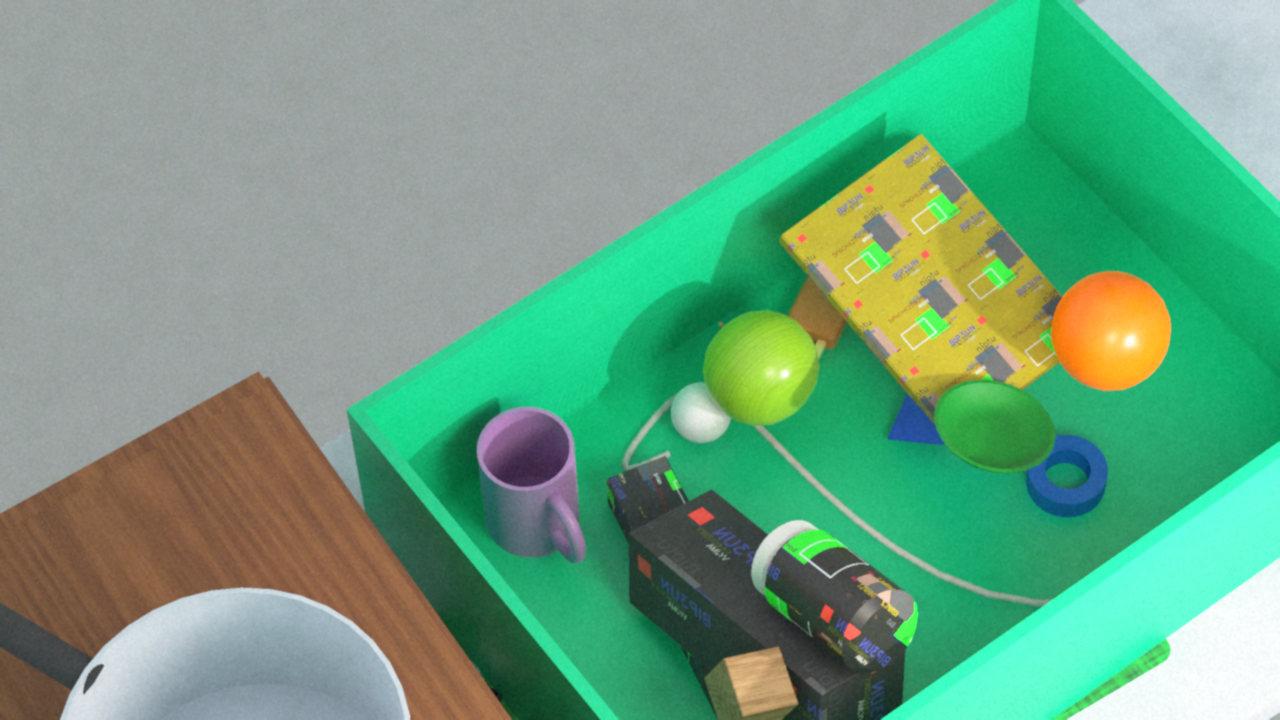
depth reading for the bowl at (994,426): 236 cm.
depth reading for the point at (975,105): 254 cm.
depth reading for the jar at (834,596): 221 cm.
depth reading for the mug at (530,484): 245 cm.
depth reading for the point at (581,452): 247 cm.
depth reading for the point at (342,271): 360 cm.
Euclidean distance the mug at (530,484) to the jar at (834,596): 32 cm.
